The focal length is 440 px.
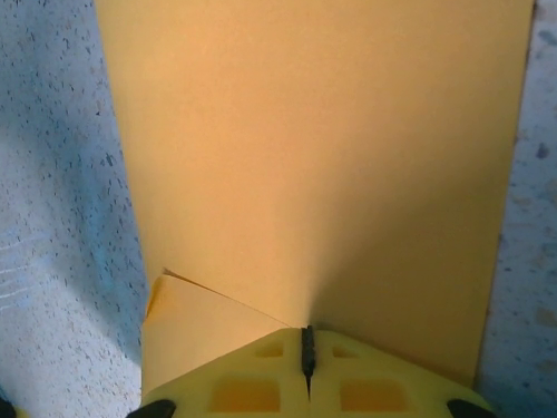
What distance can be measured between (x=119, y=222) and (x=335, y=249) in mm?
98

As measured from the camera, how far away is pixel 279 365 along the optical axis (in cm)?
7.4

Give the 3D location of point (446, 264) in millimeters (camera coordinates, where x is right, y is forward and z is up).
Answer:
(27, 69, -9)

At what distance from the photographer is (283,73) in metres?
0.084

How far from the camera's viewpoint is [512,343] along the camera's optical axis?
64 millimetres

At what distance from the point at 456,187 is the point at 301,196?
33 millimetres

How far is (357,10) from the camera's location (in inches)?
2.73

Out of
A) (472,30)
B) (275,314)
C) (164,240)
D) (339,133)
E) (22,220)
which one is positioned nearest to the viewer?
(472,30)

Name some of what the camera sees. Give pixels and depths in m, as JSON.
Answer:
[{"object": "paper", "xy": [314, 119], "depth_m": 0.081}]

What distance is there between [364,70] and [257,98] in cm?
2.8

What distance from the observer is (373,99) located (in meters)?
0.071

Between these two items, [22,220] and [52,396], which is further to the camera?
[52,396]

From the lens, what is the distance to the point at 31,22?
0.176m

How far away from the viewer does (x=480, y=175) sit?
6.1 centimetres

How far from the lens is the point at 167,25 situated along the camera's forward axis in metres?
0.109

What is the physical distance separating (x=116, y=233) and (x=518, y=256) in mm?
137

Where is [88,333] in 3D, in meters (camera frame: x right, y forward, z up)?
(-0.088, 0.211, -0.058)

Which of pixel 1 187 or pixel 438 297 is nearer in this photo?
pixel 438 297
